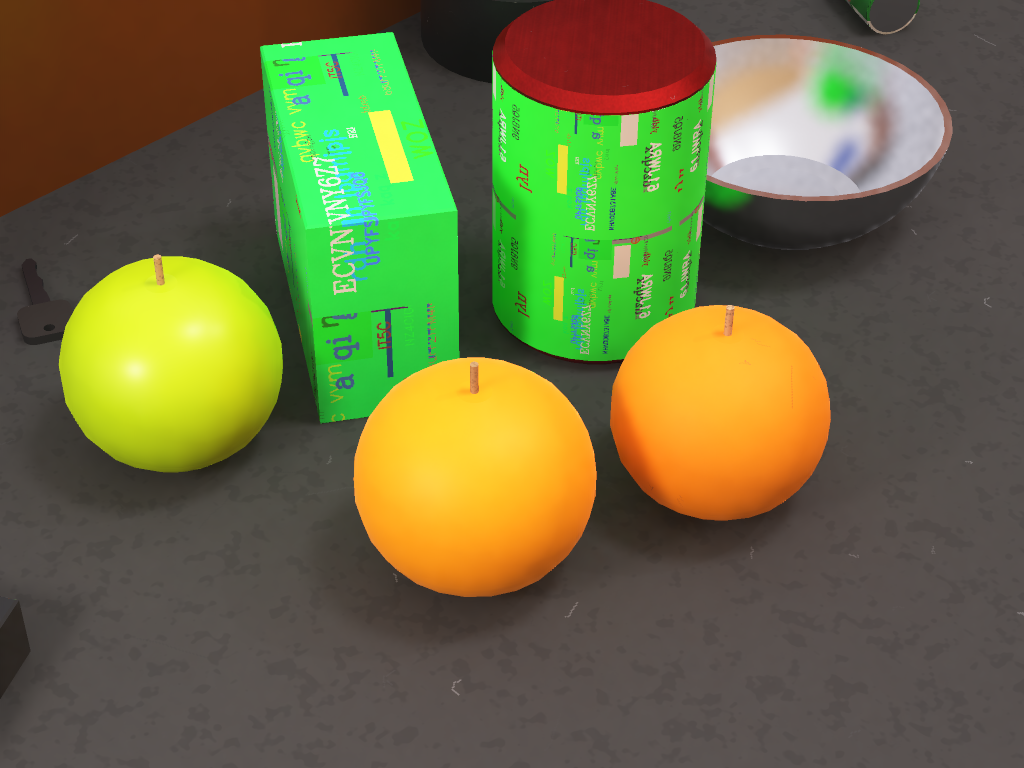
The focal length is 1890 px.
- Let me know the depth of the spot at pixel (x=860, y=521).
Options: 18.2 cm | 110.6 cm | 33.3 cm | 60.7 cm
- 60.7 cm
- The can located at (x=598, y=173) or the bowl located at (x=816, y=140), which one's closer?
Options: the can | the bowl
- the can
- If you stretched a string from the can located at (x=598, y=173) straight to the bowl located at (x=816, y=140), how long would it be?
Options: 18.1 cm | 28.8 cm
- 18.1 cm
- How far is the box located at (x=360, y=218) from me, looking through this camera?
Options: 59.2 cm | 28.8 cm
- 59.2 cm
- Which is farther out, the spot at pixel (x=44, y=37) or the spot at pixel (x=131, y=403)?
Options: the spot at pixel (x=131, y=403) | the spot at pixel (x=44, y=37)
- the spot at pixel (x=44, y=37)
- closer one? the spot at pixel (x=783, y=101) / the spot at pixel (x=336, y=96)
Options: the spot at pixel (x=336, y=96) | the spot at pixel (x=783, y=101)
- the spot at pixel (x=336, y=96)
